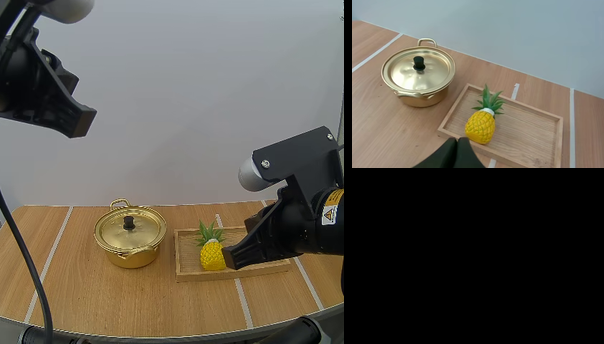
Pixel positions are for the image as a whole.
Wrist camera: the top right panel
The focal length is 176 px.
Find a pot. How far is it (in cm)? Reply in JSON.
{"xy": [421, 99], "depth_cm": 37.1}
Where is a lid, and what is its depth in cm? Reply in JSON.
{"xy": [435, 70], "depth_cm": 41.7}
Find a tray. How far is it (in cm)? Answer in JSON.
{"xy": [526, 132], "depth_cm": 40.9}
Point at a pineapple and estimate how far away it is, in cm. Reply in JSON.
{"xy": [481, 125], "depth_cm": 34.1}
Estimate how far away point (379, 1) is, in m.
0.568
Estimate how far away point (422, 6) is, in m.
0.527
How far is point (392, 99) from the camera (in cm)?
43.7
